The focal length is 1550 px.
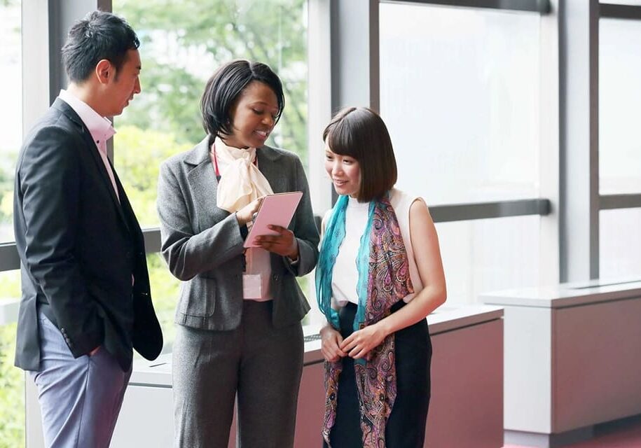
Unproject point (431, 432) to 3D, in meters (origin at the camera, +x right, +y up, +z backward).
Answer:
(0.52, -0.97, -7.22)

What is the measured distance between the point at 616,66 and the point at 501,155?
142 cm

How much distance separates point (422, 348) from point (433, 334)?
244 centimetres

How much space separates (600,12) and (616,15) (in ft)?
0.81

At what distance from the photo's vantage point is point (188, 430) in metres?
4.53

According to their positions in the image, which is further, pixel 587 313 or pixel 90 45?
pixel 587 313

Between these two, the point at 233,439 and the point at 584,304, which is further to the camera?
the point at 584,304

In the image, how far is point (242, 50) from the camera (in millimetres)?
7868

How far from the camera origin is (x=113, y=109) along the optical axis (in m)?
3.99

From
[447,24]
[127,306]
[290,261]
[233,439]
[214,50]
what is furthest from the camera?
[447,24]

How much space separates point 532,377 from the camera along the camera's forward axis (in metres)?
8.55

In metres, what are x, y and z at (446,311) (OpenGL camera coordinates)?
(0.65, -0.45, -7.97)

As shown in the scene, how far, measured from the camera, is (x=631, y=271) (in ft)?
37.6

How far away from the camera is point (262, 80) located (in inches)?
179

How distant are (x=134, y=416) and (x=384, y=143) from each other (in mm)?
1519

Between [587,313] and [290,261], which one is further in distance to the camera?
[587,313]

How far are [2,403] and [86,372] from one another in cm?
229

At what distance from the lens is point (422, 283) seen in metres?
4.81

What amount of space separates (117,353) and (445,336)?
3.71 meters

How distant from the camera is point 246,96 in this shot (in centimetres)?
452

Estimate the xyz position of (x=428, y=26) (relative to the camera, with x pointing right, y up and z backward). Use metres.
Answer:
(0.66, 1.21, -9.46)

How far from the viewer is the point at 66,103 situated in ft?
12.7

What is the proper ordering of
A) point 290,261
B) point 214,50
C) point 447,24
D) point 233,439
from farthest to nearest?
point 447,24 → point 214,50 → point 233,439 → point 290,261
